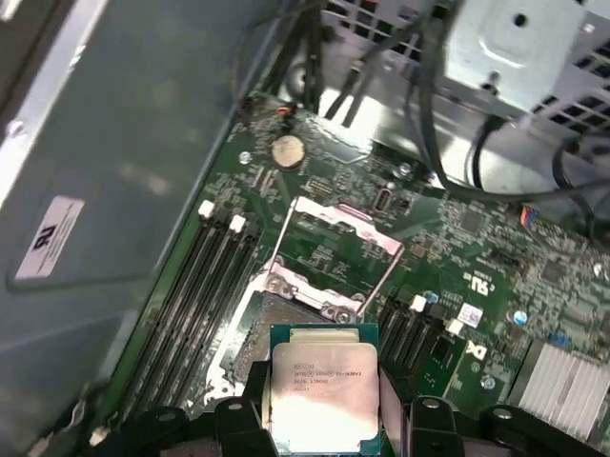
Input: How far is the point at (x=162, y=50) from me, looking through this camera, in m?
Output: ~0.140 m
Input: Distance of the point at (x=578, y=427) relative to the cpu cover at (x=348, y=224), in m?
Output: ~0.180 m
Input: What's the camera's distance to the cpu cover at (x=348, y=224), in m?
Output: ~0.234 m
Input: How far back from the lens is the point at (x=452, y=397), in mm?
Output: ~229 mm
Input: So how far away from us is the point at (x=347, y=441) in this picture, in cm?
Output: ~15.2 cm
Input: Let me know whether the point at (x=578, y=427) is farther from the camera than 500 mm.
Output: no
